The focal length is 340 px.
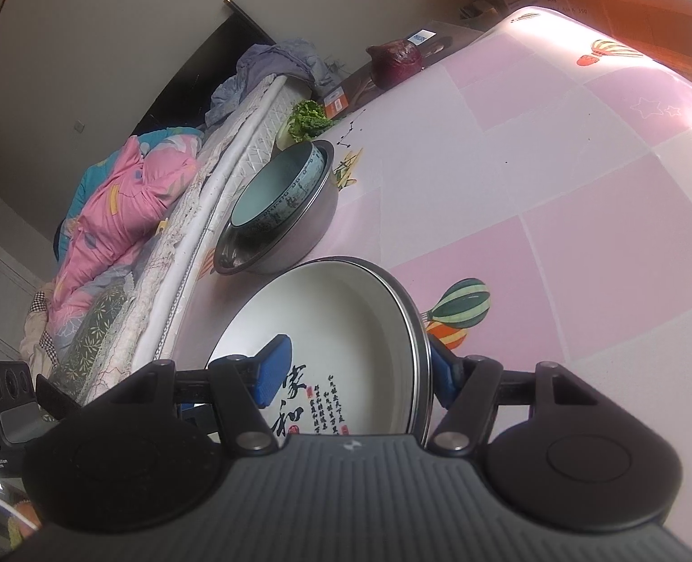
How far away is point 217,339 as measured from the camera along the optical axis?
34.3cm

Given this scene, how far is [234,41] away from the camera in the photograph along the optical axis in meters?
1.381

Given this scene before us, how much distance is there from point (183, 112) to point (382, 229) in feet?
6.509

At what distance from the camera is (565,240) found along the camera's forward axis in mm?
152

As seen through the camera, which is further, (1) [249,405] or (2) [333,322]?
(2) [333,322]

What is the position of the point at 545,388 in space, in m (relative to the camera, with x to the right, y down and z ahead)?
(0.050, 0.028, 0.072)

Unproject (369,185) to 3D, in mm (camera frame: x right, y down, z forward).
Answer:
(22, -89, 307)

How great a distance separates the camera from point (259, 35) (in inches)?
53.80

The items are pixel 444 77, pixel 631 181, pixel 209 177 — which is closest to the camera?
pixel 631 181

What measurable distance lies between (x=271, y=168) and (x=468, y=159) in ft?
0.720

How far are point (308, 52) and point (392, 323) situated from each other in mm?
1543

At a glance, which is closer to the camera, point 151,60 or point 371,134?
point 371,134

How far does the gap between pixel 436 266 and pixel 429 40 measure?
0.637 metres

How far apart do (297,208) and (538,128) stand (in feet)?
0.681

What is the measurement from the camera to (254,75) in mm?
1225

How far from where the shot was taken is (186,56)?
4.755 ft

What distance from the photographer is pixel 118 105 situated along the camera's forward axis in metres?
1.632

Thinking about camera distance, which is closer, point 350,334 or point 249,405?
point 249,405

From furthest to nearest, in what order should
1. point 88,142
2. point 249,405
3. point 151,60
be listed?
point 88,142 → point 151,60 → point 249,405

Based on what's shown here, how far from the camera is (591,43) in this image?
0.200 metres

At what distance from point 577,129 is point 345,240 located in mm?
206

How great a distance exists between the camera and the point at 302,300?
0.191 m

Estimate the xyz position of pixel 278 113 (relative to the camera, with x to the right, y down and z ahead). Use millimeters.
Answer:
(-256, -627, 1143)
